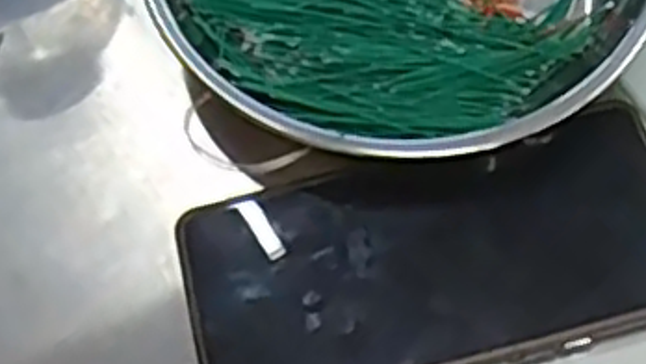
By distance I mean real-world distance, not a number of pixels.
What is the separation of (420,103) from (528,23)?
2.24 inches

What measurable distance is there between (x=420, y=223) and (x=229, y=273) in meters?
0.067

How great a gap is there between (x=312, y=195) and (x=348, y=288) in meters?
0.036

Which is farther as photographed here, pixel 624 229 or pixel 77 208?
pixel 77 208

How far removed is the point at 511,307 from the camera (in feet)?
1.124

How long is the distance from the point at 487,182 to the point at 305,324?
0.082m

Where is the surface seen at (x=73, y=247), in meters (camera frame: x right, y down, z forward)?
(-0.086, 0.023, 0.375)

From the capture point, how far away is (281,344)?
341mm

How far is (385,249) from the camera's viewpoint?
14.03 inches

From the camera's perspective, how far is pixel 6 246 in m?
0.377

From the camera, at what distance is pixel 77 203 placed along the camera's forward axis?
381 mm

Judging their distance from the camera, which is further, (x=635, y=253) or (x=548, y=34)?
(x=548, y=34)

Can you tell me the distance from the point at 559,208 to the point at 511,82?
0.171 ft

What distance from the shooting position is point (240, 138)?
37.9 cm

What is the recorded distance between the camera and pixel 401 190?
36.6cm

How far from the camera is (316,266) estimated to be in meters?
0.352

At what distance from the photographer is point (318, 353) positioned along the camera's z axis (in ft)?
1.114

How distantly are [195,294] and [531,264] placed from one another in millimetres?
111

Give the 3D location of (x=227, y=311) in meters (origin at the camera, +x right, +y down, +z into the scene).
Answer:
(-0.031, 0.042, 0.347)

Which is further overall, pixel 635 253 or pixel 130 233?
pixel 130 233

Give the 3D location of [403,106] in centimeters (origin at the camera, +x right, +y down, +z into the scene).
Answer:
(2.8, -2.6, 36.9)
